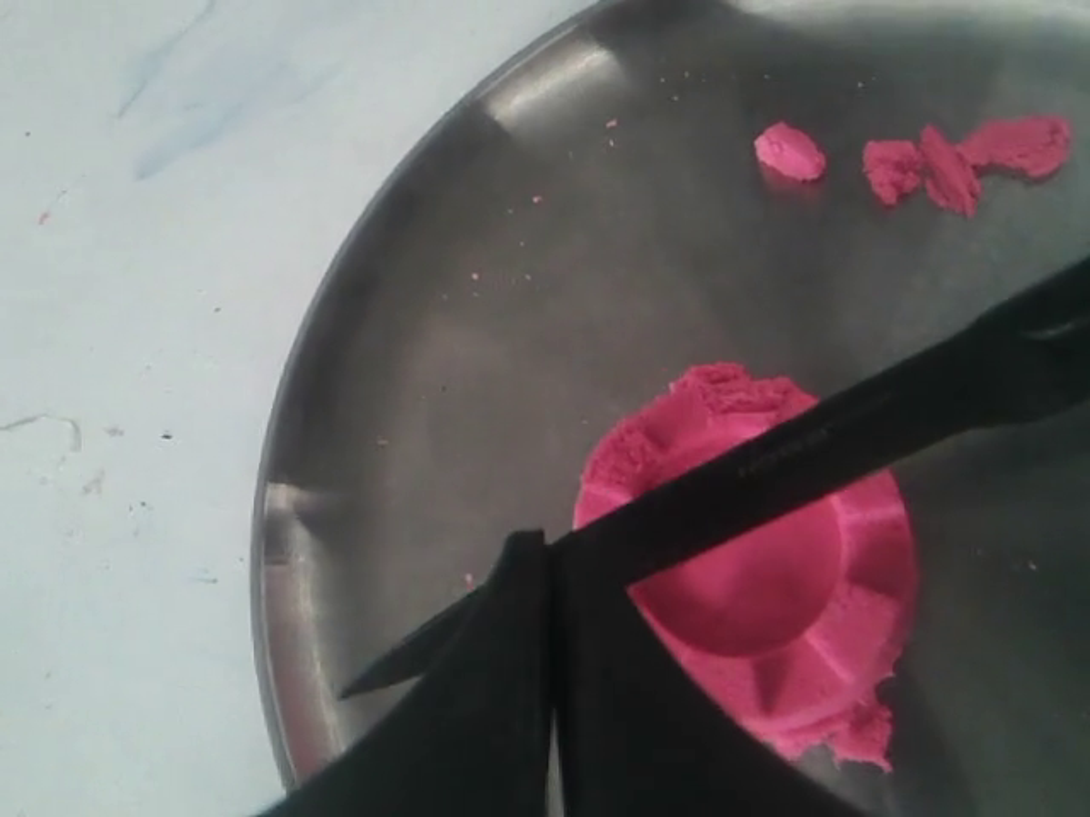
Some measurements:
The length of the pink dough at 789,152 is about 17 millimeters.
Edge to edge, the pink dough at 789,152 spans 11 millimeters.
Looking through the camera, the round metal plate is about 212 millimeters away.
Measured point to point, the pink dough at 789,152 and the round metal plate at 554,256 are 61 millimeters apart.
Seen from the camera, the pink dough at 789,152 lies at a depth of 195 millimeters.
